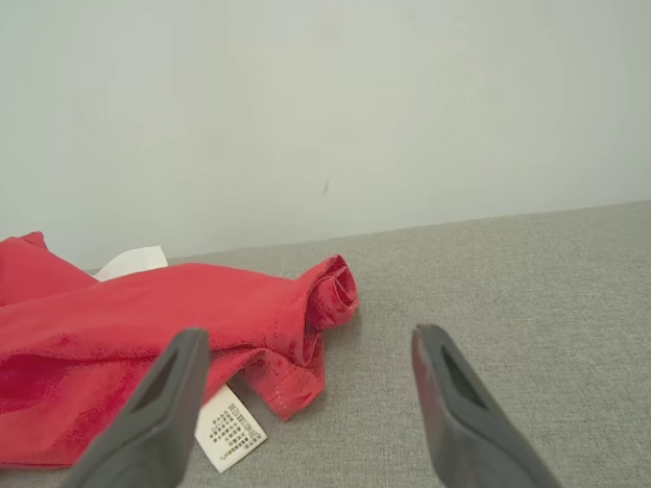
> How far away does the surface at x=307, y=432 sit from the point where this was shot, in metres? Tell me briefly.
The surface at x=307, y=432 sits 0.223 metres from the camera.
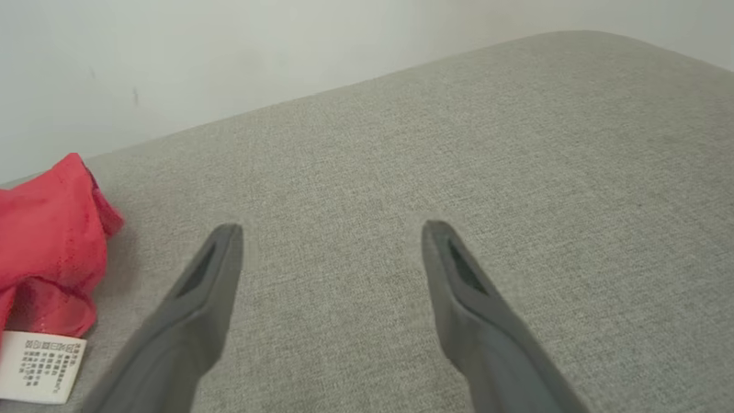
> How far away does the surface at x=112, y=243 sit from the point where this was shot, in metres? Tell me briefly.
The surface at x=112, y=243 sits 0.244 metres from the camera.
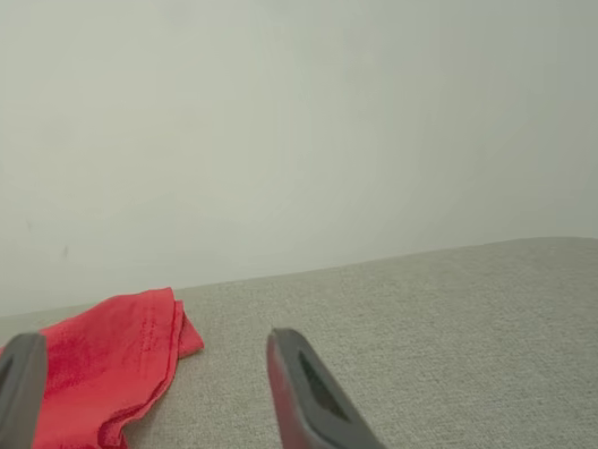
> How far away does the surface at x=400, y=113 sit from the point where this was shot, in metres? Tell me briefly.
The surface at x=400, y=113 sits 0.614 metres from the camera.
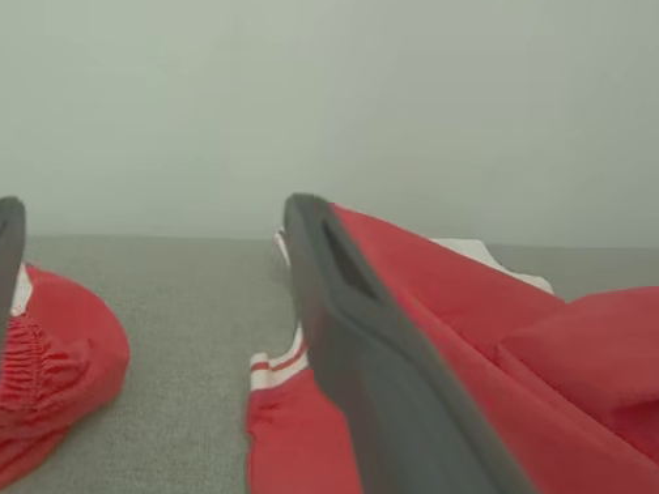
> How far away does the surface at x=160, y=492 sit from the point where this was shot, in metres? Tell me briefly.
The surface at x=160, y=492 sits 0.278 metres from the camera.
